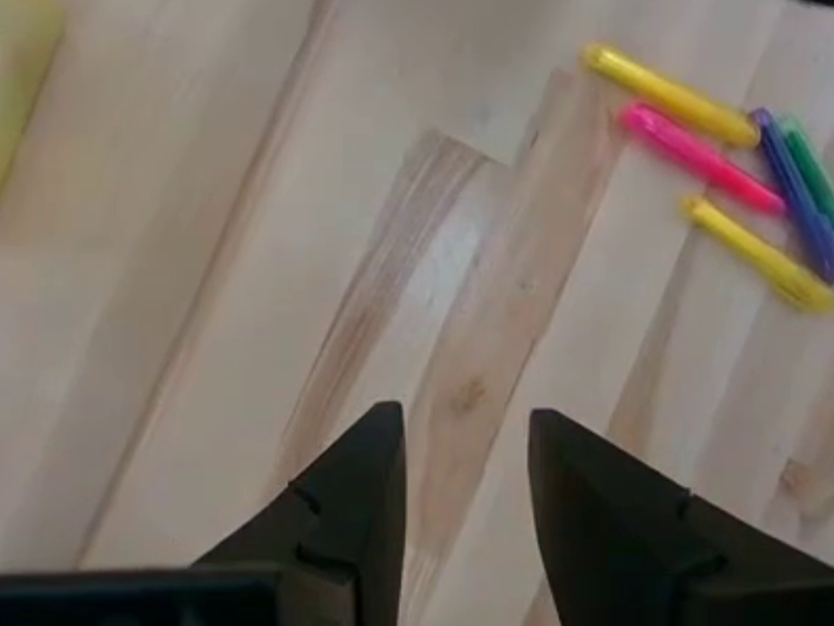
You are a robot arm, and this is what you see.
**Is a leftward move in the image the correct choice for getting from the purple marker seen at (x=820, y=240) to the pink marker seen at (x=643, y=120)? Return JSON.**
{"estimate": "yes"}

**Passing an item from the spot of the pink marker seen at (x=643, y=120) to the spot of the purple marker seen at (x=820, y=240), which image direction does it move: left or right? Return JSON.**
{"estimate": "right"}

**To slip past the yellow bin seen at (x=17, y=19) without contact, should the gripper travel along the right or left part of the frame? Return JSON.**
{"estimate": "right"}

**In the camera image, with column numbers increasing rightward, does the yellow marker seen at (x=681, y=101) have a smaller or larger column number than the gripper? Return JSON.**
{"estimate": "larger"}

